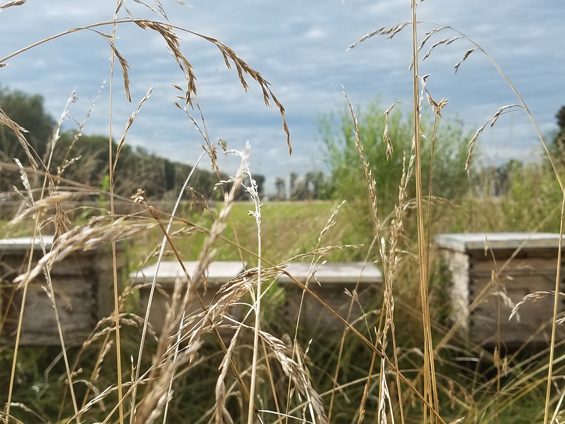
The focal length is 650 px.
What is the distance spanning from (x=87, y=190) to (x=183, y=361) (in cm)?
17

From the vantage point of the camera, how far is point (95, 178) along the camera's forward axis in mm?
6864

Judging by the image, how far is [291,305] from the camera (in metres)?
3.27

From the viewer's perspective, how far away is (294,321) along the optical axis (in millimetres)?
3283

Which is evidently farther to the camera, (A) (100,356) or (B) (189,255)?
(B) (189,255)

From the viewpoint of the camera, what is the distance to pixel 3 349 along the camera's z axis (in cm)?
306

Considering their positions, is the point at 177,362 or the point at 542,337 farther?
the point at 542,337

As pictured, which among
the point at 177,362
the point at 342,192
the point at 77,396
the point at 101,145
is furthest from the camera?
the point at 101,145

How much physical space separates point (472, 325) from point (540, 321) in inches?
14.3

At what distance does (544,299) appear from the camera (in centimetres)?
341

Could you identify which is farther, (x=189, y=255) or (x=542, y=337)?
(x=189, y=255)

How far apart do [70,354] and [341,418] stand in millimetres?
1525

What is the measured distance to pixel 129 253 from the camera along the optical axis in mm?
4102

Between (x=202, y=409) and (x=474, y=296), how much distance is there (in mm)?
1480

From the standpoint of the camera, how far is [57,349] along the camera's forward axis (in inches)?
143

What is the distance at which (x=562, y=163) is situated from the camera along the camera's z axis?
7.51m

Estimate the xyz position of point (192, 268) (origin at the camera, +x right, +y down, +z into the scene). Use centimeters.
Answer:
(-41, 26, 298)

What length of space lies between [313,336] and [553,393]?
1472 millimetres

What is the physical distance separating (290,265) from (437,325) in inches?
33.2

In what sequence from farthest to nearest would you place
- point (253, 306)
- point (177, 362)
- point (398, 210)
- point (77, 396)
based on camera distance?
point (77, 396)
point (398, 210)
point (253, 306)
point (177, 362)

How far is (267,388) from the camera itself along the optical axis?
299 cm

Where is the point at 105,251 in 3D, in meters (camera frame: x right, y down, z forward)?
(-0.96, 0.21, 3.52)

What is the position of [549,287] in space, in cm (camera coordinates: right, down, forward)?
(141, 40, 341)
